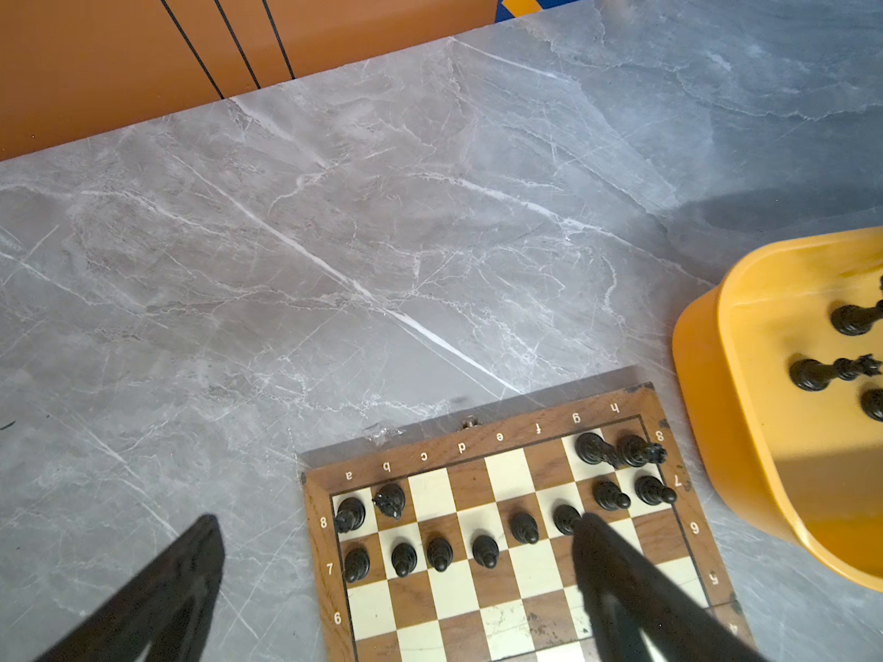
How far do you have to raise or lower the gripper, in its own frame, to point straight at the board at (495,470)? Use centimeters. Down: 9.8 centimeters
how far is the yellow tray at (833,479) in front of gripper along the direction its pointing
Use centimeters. 10.3 centimeters
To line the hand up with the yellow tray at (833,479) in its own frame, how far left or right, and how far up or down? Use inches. Right: 10.8 inches; down: 3.8 inches
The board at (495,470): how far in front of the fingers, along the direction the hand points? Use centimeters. 11.2 centimeters
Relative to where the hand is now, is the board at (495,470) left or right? Right
